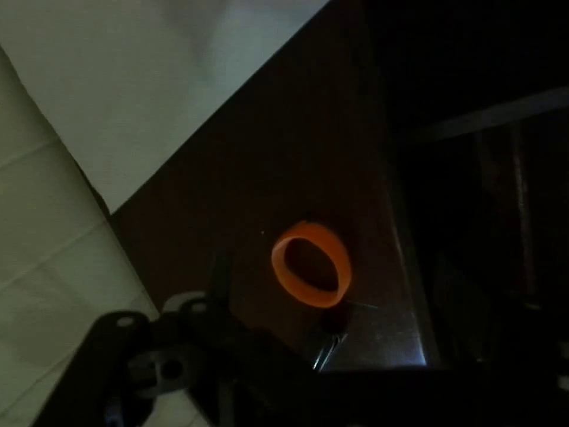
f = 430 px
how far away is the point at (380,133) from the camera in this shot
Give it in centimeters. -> 21.9 cm
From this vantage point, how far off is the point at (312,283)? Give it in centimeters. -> 30.5 cm
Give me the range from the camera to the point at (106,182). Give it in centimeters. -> 39.9 cm
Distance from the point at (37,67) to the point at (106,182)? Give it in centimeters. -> 11.3 cm
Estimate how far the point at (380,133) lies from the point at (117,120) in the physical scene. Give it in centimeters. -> 21.8 cm
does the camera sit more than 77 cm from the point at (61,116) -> Nope
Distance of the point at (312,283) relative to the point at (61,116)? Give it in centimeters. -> 27.2 cm
